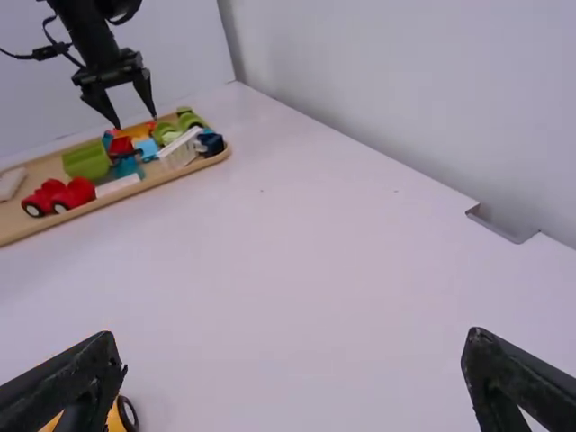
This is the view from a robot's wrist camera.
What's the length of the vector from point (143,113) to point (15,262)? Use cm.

48.4 cm.

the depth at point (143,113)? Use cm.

81.7 cm.

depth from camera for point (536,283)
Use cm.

30.1 cm.

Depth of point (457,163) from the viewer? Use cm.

43.0 cm.

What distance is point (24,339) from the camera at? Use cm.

33.5 cm.

